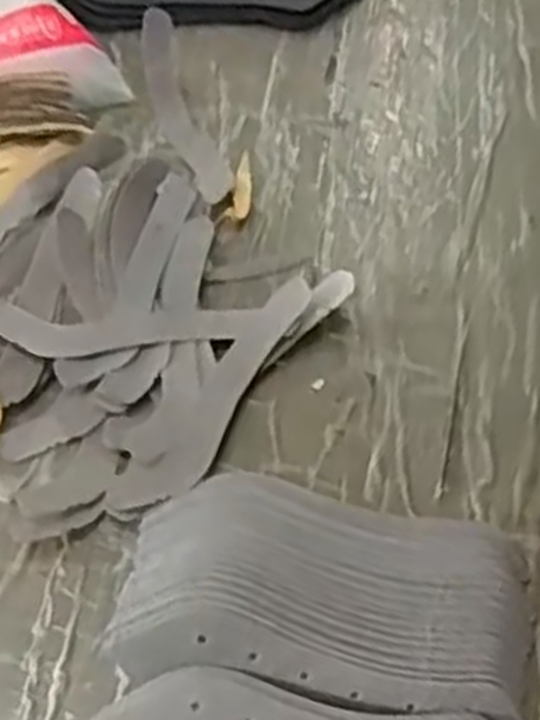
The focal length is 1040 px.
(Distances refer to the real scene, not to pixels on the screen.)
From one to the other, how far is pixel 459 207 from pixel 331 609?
0.27 metres

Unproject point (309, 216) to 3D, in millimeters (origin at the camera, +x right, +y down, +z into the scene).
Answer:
(22, -79, 596)

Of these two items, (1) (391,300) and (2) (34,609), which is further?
(1) (391,300)

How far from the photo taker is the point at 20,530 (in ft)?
1.53

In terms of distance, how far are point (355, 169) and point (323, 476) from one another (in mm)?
210

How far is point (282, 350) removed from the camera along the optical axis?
1.743 ft

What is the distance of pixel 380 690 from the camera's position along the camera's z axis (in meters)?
0.41

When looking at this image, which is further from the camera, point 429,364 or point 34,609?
point 429,364

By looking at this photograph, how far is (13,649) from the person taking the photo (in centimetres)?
43.8

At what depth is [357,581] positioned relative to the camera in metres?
0.43

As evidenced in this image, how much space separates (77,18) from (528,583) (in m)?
0.44

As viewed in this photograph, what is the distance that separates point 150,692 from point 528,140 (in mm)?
401

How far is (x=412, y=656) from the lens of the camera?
0.41 meters

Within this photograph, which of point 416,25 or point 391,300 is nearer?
point 391,300

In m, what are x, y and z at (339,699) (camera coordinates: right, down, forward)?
(0.029, 0.139, 0.411)

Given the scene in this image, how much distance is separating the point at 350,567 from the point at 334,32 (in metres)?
0.39

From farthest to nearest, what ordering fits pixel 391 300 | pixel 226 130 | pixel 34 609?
pixel 226 130 → pixel 391 300 → pixel 34 609

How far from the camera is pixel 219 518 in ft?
1.52

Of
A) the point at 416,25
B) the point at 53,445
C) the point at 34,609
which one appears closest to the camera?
the point at 34,609

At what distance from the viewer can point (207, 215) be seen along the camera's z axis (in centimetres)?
57.0

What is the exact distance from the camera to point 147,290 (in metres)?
0.55

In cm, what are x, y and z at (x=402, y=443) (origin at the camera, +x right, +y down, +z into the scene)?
(6.5, 4.1, 50.4)

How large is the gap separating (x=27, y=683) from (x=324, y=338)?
0.755 ft
